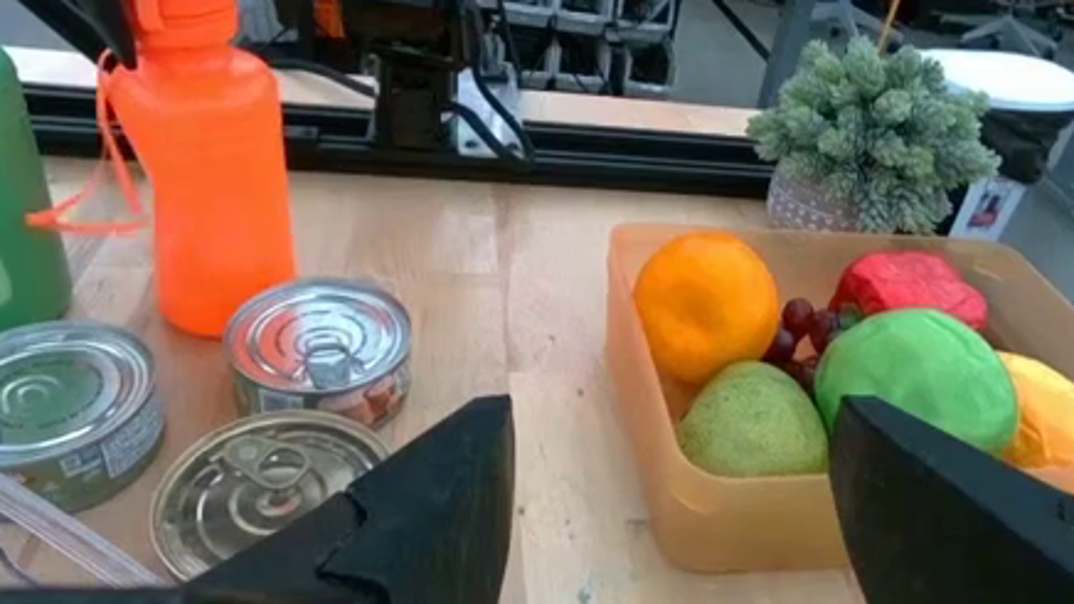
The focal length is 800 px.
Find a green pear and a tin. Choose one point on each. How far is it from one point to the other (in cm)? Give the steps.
Green pear: at (750, 432), depth ≈ 31.9 cm
Tin: at (38, 398), depth ≈ 32.5 cm
Gap in the image plane ≈ 29.0 cm
Depth gap = 32.5 - 31.9 = 0.6 cm
Straight-line distance = √(gap in the image plane² + depth gap²) = √(29.0² + 0.6²) = 29.0 cm
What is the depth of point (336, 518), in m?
0.070
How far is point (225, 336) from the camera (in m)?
0.363
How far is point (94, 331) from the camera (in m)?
0.355
